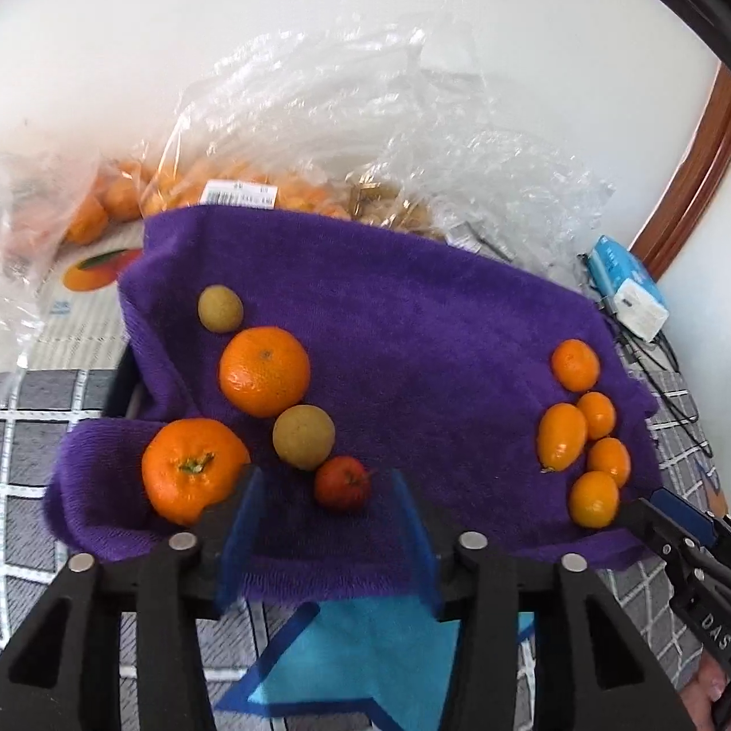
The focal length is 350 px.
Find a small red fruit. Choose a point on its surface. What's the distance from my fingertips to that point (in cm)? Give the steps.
Where the fingertips would meet: at (326, 475), depth: about 13.1 cm
Small red fruit: at (341, 484), depth: about 13.5 cm
Ahead = object depth - fingertip depth = 13.5 - 13.1 = 0.4 cm
Right of the fingertips: about 0.6 cm
Down from the fingertips: about 0.5 cm
Straight-line distance = sqrt(ahead^2 + right^2 + down^2) = sqrt(0.4^2 + 0.6^2 + 0.5^2) = 0.9 cm
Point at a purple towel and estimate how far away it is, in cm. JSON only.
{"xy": [419, 330], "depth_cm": 21.7}
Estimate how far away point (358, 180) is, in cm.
25.9
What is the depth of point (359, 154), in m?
0.25
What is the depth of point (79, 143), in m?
0.22
